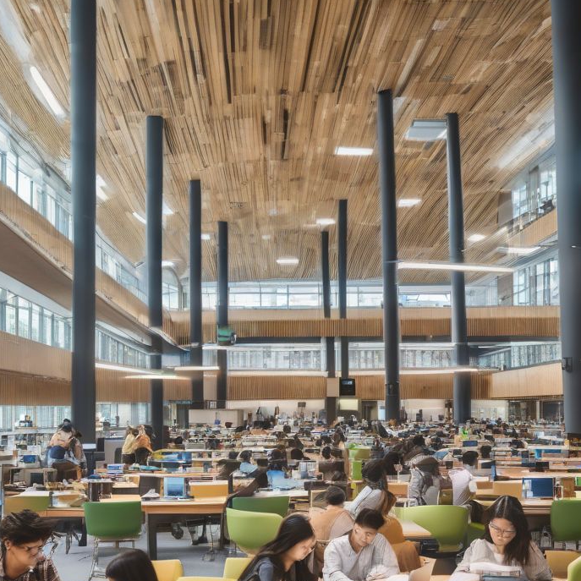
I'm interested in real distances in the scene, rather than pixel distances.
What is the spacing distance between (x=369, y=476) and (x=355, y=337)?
2950cm

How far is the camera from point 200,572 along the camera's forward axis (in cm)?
826

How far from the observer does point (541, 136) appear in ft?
84.4

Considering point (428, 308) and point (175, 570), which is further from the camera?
point (428, 308)

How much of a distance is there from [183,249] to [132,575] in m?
35.9

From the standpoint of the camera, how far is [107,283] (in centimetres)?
2219

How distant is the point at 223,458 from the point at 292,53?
8.92 metres

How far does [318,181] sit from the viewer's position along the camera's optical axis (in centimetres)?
2810

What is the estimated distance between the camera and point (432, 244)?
3823 cm

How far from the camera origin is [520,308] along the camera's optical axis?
34.4 metres

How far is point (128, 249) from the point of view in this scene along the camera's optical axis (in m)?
36.3

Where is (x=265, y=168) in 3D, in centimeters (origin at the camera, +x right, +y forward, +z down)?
(-79, 2632, -384)

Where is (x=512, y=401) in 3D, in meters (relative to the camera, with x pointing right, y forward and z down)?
(10.34, 39.16, 5.20)

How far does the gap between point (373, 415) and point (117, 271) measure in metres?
15.2

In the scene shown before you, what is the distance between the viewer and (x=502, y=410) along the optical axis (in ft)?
133

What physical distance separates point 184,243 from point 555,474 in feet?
90.0

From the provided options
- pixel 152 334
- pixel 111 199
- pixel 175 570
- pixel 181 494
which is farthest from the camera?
pixel 111 199

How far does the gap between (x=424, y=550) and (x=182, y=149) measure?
59.1 ft

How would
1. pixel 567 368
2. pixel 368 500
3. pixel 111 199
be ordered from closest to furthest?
pixel 368 500
pixel 567 368
pixel 111 199

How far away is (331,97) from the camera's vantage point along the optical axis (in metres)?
20.9

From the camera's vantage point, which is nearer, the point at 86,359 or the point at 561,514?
the point at 561,514

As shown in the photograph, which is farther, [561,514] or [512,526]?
[561,514]

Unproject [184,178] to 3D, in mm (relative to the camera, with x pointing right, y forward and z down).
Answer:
(-3440, 26857, -3645)
